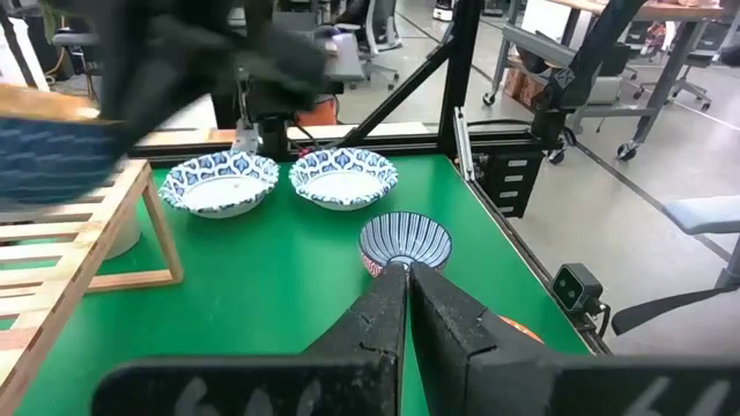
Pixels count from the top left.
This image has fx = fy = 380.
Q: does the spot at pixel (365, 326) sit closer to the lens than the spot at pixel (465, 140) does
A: yes
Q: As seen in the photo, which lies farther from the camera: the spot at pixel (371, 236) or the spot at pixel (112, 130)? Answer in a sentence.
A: The spot at pixel (371, 236), it's more distant.
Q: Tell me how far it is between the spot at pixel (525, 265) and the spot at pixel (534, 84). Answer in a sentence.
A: The distance is about 330.3cm.
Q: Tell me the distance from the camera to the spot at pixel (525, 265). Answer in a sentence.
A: Its depth is about 53.4cm.
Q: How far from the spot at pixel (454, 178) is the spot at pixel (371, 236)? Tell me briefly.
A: Roughly 29.4cm.
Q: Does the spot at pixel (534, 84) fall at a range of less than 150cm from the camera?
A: no
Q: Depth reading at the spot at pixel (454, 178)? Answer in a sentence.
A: The spot at pixel (454, 178) sits about 72.7cm away.
